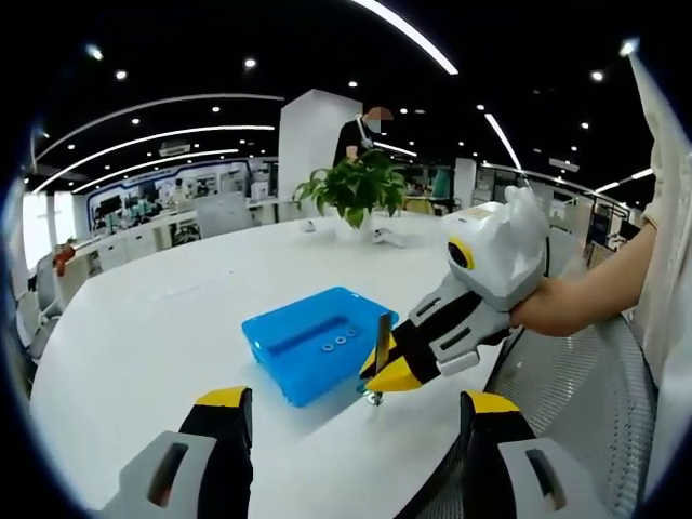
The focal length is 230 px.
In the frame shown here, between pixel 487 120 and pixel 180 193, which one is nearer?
pixel 487 120

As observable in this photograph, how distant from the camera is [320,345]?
0.985ft

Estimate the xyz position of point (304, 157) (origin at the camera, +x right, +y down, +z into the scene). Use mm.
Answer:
(-705, -1625, 2609)

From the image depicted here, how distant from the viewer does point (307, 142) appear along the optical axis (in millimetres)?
2495

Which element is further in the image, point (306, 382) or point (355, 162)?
point (355, 162)

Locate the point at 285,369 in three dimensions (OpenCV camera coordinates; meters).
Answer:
(-0.088, 0.107, 0.253)

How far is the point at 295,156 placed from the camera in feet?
8.958

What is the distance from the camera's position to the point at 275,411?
0.200m

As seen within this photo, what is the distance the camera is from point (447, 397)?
0.733 ft

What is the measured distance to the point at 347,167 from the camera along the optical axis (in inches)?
27.70

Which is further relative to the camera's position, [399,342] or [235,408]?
[399,342]

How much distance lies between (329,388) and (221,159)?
17.749 feet

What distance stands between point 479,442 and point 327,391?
0.198 m

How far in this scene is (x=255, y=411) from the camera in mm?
195

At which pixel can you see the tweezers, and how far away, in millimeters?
(383, 331), 170 millimeters

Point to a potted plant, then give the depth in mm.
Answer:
[356, 183], 659 mm

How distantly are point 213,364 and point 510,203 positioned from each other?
0.358 metres

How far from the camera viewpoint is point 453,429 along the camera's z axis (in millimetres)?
182

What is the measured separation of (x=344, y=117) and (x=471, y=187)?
3666mm
